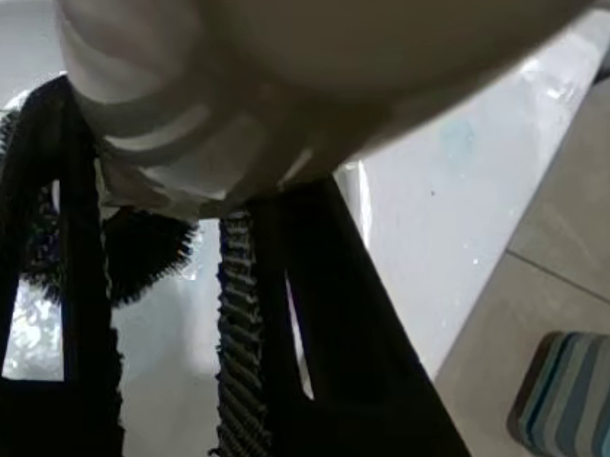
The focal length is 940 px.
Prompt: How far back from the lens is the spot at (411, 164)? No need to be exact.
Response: 0.46 meters

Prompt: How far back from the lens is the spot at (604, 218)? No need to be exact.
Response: 0.92 meters

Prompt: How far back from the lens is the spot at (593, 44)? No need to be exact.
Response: 0.48 meters

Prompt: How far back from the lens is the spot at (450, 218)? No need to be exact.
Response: 0.47 meters

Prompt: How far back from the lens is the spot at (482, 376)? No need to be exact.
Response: 0.89 meters

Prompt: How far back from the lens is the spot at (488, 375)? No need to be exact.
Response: 0.90 meters

